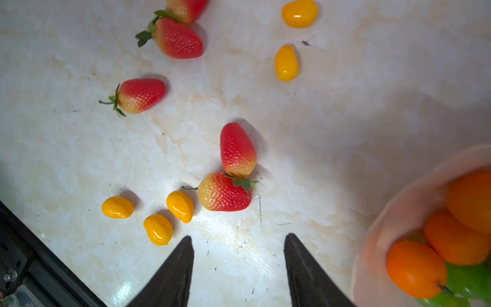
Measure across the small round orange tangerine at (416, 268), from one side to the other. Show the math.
True size ≈ 4.3 cm
Edge pixels: (402, 289), (431, 248)
Apparent size = √((431 − 402)² + (289 − 248)²) = 50 px
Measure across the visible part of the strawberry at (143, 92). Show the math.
True size ≈ 6.7 cm
Edge pixels: (112, 104), (164, 84)
Apparent size = √((164 − 112)² + (104 − 84)²) = 56 px
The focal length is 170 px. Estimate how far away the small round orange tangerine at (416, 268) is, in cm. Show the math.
Depth = focal length × true size ÷ apparent size = 170 × 4.3 ÷ 50 = 14.6 cm
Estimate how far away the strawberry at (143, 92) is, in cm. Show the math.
Depth = focal length × true size ÷ apparent size = 170 × 6.7 ÷ 56 = 20.3 cm
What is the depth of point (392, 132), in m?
0.19
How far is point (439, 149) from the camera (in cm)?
18.0
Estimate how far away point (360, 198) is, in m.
0.19
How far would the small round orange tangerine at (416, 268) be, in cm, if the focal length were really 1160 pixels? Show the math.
Depth = focal length × true size ÷ apparent size = 1160 × 4.3 ÷ 50 = 99.8 cm
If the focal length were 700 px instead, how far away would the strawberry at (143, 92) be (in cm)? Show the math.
Depth = focal length × true size ÷ apparent size = 700 × 6.7 ÷ 56 = 83.8 cm
